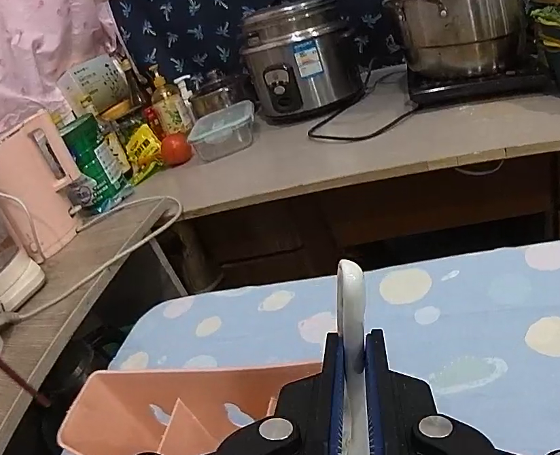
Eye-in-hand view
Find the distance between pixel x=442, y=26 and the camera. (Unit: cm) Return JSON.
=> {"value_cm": 64.6}
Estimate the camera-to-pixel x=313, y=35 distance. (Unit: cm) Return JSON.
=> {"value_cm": 81.6}
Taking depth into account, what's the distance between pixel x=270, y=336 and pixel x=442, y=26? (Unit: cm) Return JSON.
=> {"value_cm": 59.4}
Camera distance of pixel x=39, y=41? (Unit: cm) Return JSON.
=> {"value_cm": 92.6}
